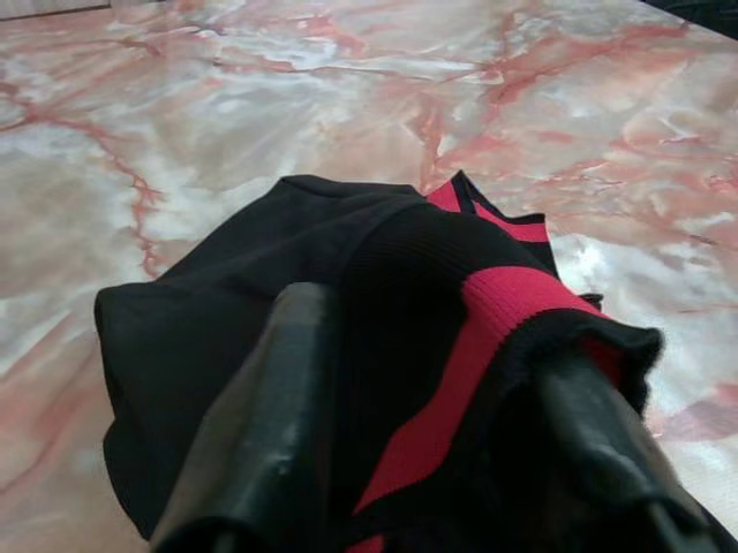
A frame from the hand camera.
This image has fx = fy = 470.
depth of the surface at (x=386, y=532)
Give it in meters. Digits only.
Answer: 0.08
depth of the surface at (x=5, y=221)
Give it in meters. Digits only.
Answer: 0.29
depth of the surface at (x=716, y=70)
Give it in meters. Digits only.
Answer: 0.40
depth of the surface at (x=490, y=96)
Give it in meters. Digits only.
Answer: 0.38
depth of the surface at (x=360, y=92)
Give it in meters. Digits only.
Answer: 0.40
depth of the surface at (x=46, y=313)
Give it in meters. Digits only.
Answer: 0.24
